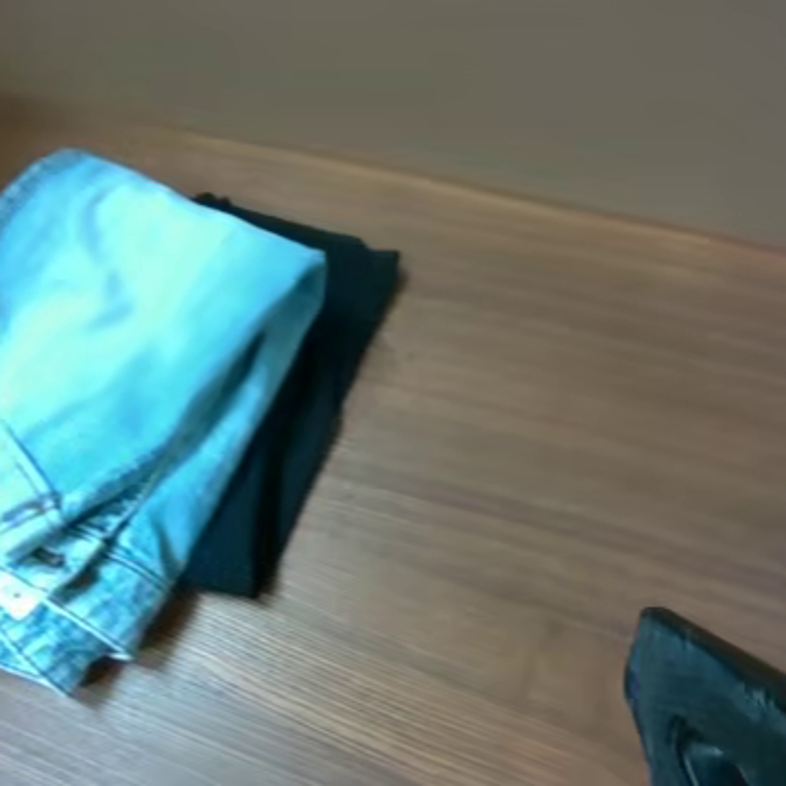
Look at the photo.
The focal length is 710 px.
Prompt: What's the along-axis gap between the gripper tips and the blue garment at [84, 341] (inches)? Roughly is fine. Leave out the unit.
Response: 12

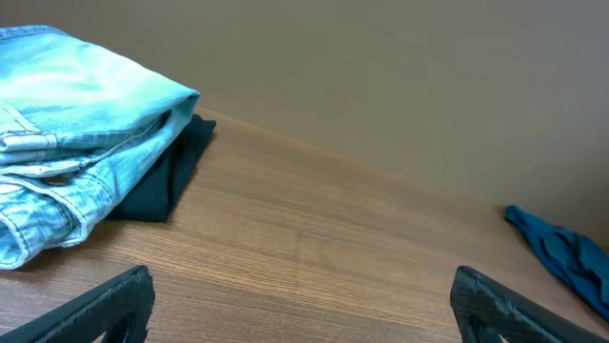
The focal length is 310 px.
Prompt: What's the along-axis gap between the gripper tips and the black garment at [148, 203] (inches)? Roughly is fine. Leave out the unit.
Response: 7

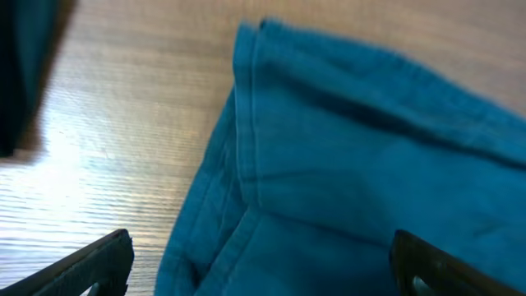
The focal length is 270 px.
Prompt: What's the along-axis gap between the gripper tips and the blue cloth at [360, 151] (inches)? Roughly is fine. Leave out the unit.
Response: 4

